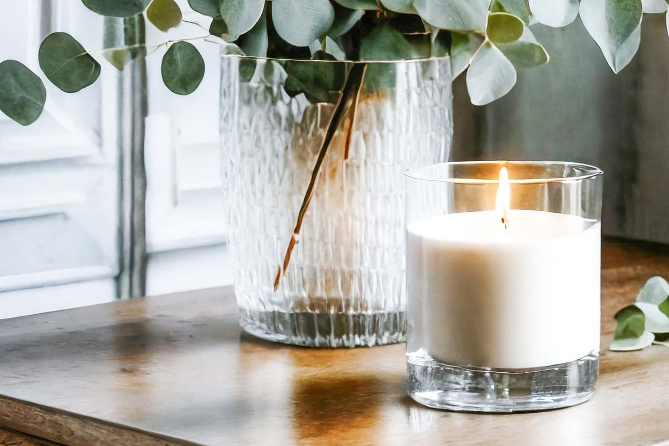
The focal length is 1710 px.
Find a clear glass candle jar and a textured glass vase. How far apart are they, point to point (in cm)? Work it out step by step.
Clear glass candle jar: at (503, 284), depth ≈ 70.3 cm
Textured glass vase: at (340, 206), depth ≈ 79.8 cm
Offset in the image plane ≈ 7.4 cm
Depth offset = 79.8 - 70.3 = 9.5 cm
Straight-line distance = sqrt(offset in the image plane^2 + depth offset^2) = sqrt(7.4^2 + 9.5^2) = 12.0 cm
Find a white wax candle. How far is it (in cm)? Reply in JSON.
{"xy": [504, 287], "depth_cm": 70.3}
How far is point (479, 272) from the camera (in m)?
0.704
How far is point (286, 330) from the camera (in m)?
0.813
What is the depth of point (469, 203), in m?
0.726
